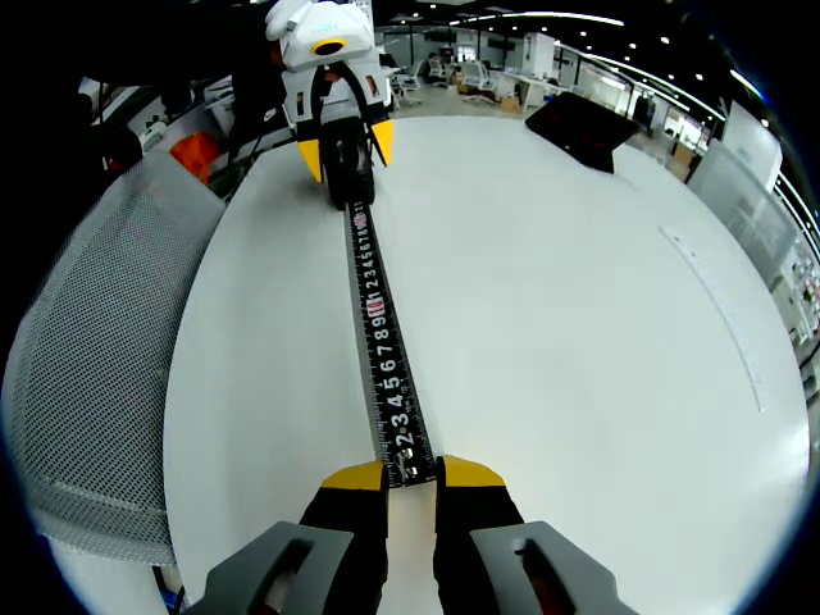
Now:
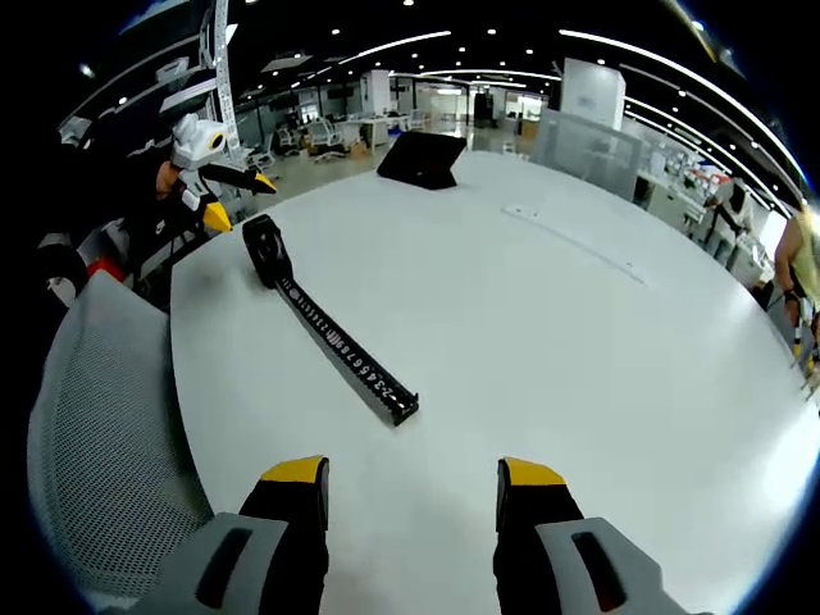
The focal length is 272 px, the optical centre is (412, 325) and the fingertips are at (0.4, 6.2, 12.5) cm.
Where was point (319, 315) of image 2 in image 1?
[374, 264]
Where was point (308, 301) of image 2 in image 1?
[371, 238]
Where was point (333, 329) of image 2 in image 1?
[381, 293]
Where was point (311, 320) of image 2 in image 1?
[360, 270]
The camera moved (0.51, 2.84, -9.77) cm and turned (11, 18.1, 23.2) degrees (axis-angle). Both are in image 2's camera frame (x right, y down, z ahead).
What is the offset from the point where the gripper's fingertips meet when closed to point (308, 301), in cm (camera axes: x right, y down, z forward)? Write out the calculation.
In image 1: (371, 238)
Lens distortion: too large to triangulate
Estimated depth ≈ 29.0 cm
Right of the camera ≈ -11.8 cm
Down from the camera ≈ -2.6 cm
From the fingertips = (right, down, depth) - fingertips = (-11.8, -2.6, 29.0) - (0.4, 6.2, 12.5) = (-12.2, -8.8, 16.5) cm
Between the fingers? no
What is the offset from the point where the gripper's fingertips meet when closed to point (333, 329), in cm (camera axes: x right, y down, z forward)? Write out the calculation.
In image 1: (381, 293)
Lens distortion: small
With the camera's turn undone = (381, 293) rotated by (-11, -18.1, -23.2) degrees = (289, 379)
Parallax in y = 379 - 329 = 50 px
Pixels from centre = 379 - 325 = 54 px
Depth = (focal length * move down - pixels from centre * move ahead) / parallax = (272 * 2.84 - 54 * (-9.77)) / 50 = (772.48 - (-527.58)) / 50 = 1300.06 / 50 = 26.0 cm
Right of the camera ≈ -7.8 cm
Down from the camera ≈ 0.5 cm
From the fingertips = (right, down, depth) - fingertips = (-7.8, 0.5, 26.0) - (0.4, 6.2, 12.5) = (-8.2, -5.7, 13.5) cm
Between the fingers? no
